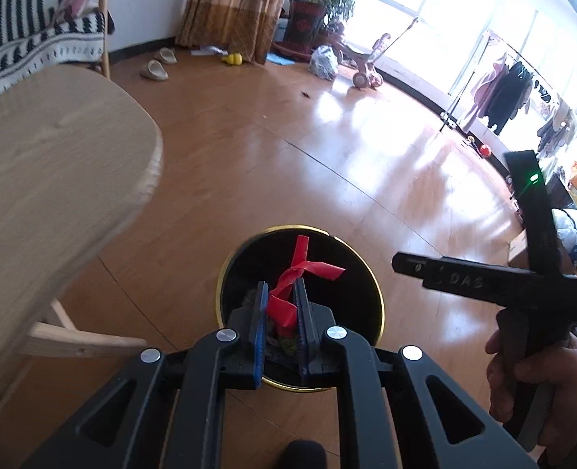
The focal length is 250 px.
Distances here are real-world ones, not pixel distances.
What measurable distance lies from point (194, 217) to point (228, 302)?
381mm

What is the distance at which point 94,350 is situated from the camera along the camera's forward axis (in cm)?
23.8

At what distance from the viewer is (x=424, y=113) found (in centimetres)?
208.2

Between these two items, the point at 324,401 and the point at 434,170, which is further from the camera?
the point at 434,170

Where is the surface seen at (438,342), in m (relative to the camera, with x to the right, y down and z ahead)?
(0.489, 0.351, 0.631)

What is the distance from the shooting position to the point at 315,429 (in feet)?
1.375

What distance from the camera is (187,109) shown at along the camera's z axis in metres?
0.916

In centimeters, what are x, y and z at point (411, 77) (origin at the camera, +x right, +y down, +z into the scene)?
(150.3, -185.2, 223.2)

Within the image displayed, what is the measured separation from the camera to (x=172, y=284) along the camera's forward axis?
1.701ft

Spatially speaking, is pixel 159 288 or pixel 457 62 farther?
pixel 457 62

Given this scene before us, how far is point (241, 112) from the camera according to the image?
3.290 ft

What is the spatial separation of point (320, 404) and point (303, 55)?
231.9 cm

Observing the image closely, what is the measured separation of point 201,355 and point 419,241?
0.962 meters

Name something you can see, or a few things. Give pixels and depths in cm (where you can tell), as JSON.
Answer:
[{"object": "pale wooden table", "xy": [45, 176]}, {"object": "red wrapper", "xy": [288, 287], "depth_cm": 12.5}]

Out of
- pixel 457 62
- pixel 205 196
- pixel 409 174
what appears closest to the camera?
pixel 205 196

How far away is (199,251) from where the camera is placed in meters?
0.585

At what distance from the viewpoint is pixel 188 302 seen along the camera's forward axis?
509 millimetres

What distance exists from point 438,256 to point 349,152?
23.55 inches
